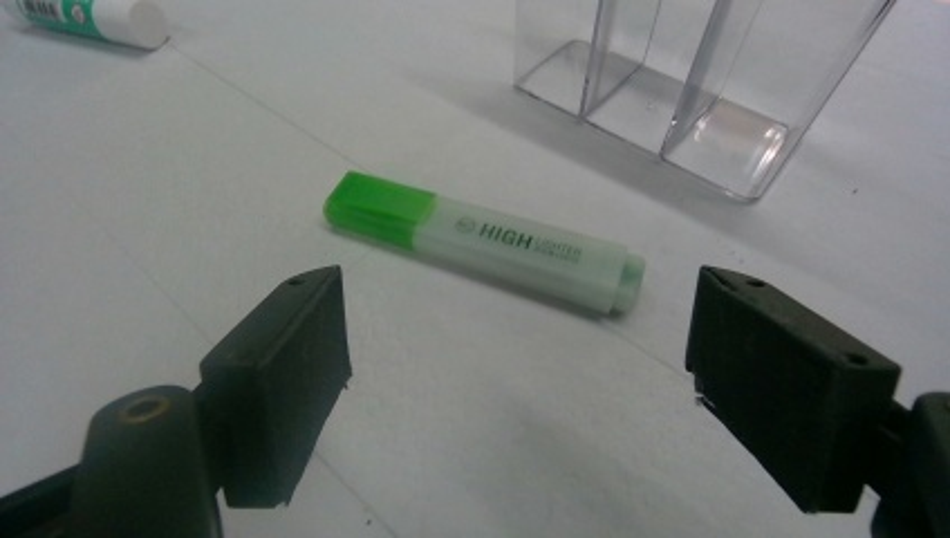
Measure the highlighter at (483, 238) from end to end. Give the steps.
Real size ≈ 11.9 cm
Opposite edges: (334, 191), (637, 287)
Size in the image = √((637 - 334)² + (287 - 191)²) = 318 px
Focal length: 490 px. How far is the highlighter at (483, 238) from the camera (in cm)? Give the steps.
Depth = focal length × real size / size in the image = 490 × 11.9 / 318 = 18.3 cm
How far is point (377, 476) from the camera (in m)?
0.145
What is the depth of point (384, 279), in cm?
18.4
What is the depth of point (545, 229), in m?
0.176
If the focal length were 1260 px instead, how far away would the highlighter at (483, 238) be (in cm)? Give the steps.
Depth = focal length × real size / size in the image = 1260 × 11.9 / 318 = 47.2 cm
